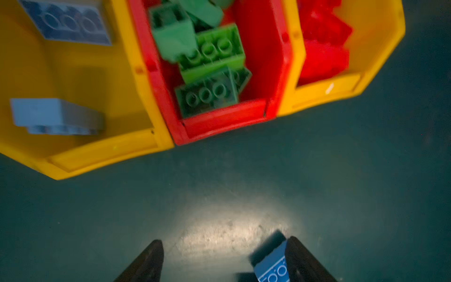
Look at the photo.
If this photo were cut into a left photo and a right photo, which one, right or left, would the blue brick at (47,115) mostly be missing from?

right

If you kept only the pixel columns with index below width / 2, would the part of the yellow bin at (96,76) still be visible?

yes

